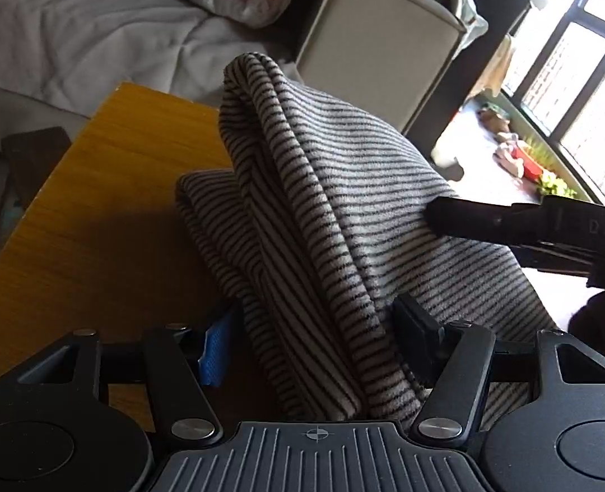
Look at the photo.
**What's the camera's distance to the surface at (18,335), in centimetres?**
~14cm.

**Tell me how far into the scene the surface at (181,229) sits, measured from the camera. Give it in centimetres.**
~21cm.

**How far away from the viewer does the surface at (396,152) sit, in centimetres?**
~18cm.

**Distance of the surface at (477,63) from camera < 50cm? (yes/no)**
No.

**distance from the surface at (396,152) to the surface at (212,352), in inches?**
~5in.

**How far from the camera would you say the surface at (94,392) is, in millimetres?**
~71mm.

